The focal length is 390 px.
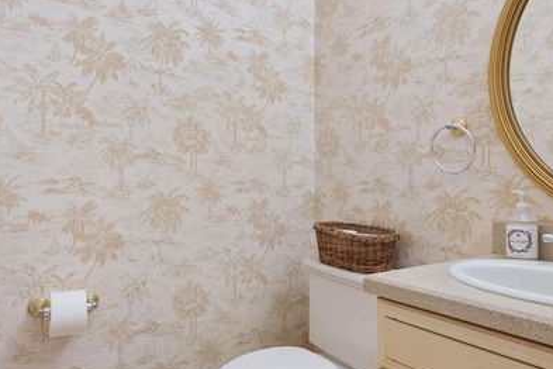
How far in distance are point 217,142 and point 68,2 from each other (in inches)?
27.9

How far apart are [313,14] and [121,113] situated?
1.04 metres

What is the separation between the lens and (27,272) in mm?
1258

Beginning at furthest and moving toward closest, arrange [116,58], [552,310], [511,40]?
[116,58] → [511,40] → [552,310]

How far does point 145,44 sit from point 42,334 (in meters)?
1.07

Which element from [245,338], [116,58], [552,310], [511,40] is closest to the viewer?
[552,310]

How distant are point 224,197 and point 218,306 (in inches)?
17.4

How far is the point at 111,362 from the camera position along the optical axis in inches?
54.7

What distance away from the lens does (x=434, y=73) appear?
1383 mm

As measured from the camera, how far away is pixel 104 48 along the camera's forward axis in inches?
54.1

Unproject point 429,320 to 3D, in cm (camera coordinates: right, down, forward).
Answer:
(31, 27, 81)

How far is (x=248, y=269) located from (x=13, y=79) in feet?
3.60

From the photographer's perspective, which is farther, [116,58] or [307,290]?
[307,290]

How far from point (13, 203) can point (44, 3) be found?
66 centimetres

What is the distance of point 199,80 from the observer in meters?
1.56

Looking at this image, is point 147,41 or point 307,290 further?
point 307,290

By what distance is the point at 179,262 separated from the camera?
4.98ft

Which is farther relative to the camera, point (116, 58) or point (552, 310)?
point (116, 58)

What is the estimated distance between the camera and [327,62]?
1828 mm

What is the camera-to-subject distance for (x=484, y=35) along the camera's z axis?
1.25 m

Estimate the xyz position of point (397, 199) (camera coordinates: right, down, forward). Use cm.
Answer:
(45, 6, 151)

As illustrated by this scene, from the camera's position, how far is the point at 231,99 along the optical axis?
5.37ft

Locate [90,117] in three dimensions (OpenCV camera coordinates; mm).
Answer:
(-648, -233, 1351)
